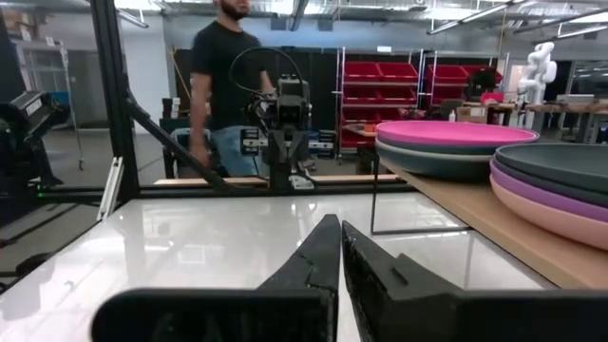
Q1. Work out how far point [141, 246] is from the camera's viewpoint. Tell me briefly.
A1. Point [141, 246] sits 50.4 centimeters from the camera.

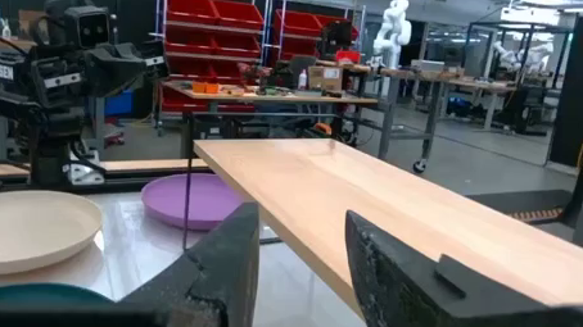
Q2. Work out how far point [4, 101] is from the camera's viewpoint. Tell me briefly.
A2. Point [4, 101] sits 59.5 centimeters from the camera.

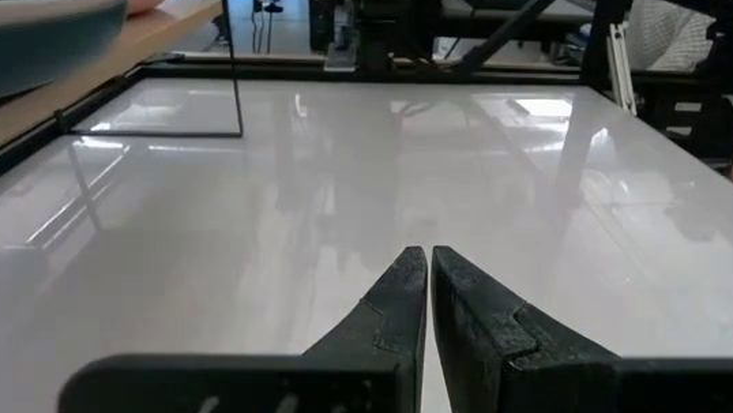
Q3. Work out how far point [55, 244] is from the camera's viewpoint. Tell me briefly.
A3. Point [55, 244] sits 34.4 centimeters from the camera.

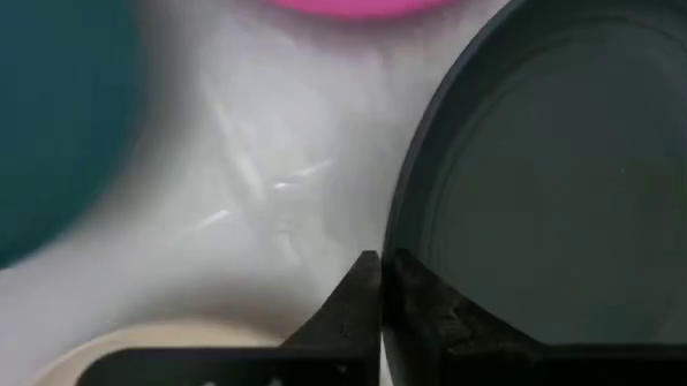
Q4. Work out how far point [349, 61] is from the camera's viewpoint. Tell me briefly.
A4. Point [349, 61] sits 18.2 centimeters from the camera.

